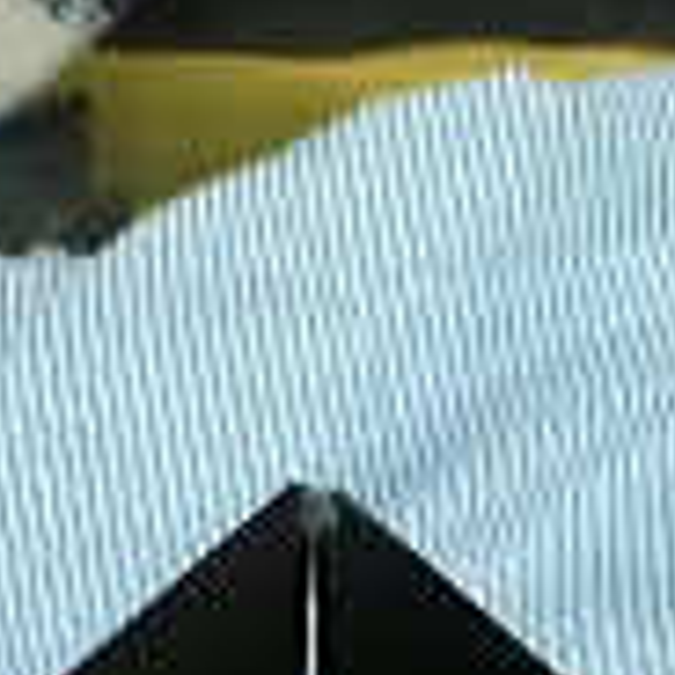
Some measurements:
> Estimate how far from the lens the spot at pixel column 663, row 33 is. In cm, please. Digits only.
52.6
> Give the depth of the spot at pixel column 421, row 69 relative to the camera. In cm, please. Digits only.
55.4
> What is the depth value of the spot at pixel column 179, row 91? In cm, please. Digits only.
58.7
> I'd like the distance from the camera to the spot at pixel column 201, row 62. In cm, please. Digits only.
58.6
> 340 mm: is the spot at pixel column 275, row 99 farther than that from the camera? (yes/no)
yes
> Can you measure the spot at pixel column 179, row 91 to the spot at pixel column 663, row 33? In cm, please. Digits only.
16.8
